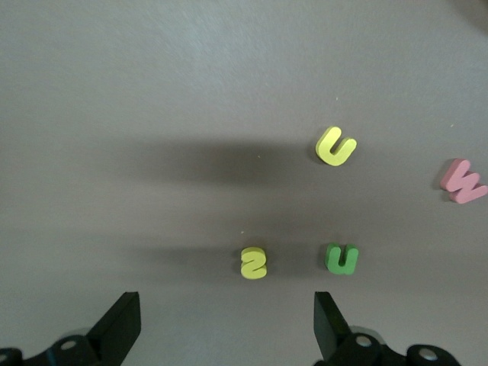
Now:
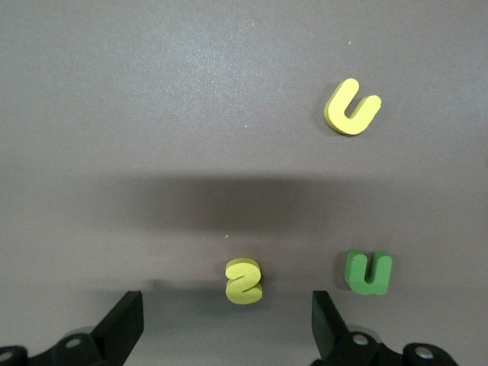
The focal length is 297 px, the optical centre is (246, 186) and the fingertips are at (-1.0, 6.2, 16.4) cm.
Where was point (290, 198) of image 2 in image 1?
[289, 206]
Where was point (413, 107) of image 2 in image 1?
[379, 147]
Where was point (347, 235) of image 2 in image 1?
[328, 232]
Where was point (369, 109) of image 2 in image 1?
[347, 149]
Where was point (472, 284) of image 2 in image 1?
[415, 268]
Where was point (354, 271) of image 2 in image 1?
[331, 257]
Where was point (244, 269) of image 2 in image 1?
[254, 256]
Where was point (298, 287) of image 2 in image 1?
[292, 267]
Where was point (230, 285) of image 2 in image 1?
[244, 266]
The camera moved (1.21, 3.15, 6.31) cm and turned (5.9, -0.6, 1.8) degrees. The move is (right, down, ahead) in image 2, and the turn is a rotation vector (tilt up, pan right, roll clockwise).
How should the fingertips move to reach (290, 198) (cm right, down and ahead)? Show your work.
Same point in image 1: (289, 206)
Lens distortion: small
Corrected for the turn = (289, 206) rotated by (-5.9, 0.6, -1.8) degrees = (294, 236)
Shift in y = 236 - 198 = 38 px
Pixels from centre = 236 - 186 = 50 px
Depth = (focal length * move down - pixels from centre * move ahead) / shift = (297 * 3.15 - 50 * 6.31) / 38 = (935.55 - 315.5) / 38 = 620.05 / 38 = 16.3 cm
Right of the camera = (x - centre x) * depth / focal length = (290 - 246) * 16.3 / 297 = 2.4 cm
Down from the camera = (y - centre y) * depth / focal length = (198 - 186) * 16.3 / 297 = 0.7 cm
Offset = (right, down, depth) - fingertips = (2.4, 0.7, 16.3) - (-1.0, 6.2, 16.4) = (3.4, -5.5, -0.1) cm
Between the fingers? no
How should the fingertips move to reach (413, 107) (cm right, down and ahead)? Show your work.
Same point in image 1: (379, 147)
Lens distortion: small
Corrected for the turn = (379, 147) rotated by (-5.9, 0.6, -1.8) degrees = (381, 174)
Shift in y = 174 - 107 = 67 px
Pixels from centre = 174 - 186 = -12 px
Depth = (focal length * move down - pixels from centre * move ahead) / shift = (297 * 3.15 - (-12) * 6.31) / 67 = (935.55 - (-75.72)) / 67 = 1011.27 / 67 = 15.1 cm
Right of the camera = (x - centre x) * depth / focal length = (413 - 246) * 15.1 / 297 = 8.5 cm
Down from the camera = (y - centre y) * depth / focal length = (107 - 186) * 15.1 / 297 = -4.0 cm
Offset = (right, down, depth) - fingertips = (8.5, -4.0, 15.1) - (-1.0, 6.2, 16.4) = (9.5, -10.2, -1.3) cm
Between the fingers? no
